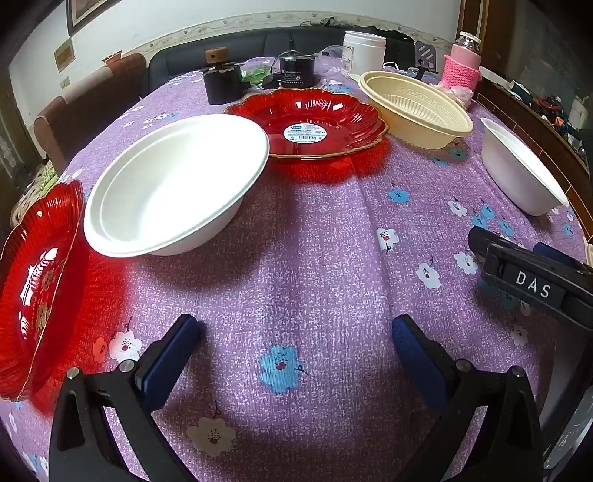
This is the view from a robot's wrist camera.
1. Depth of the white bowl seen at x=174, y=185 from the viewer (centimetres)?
15.8 cm.
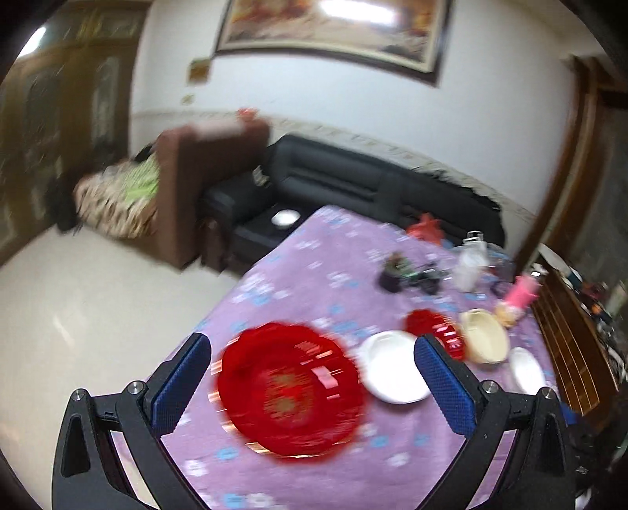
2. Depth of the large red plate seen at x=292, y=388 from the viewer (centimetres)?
33.3 cm.
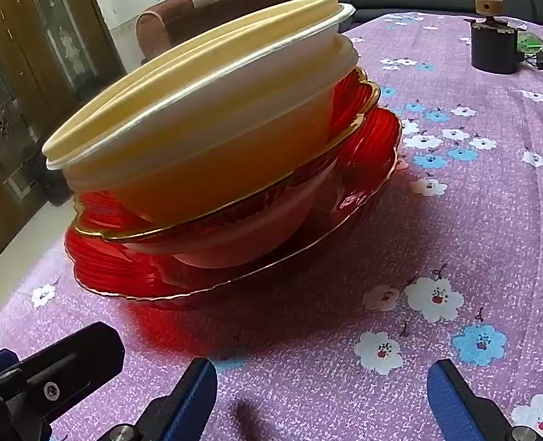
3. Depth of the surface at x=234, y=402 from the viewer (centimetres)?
12.9 cm.
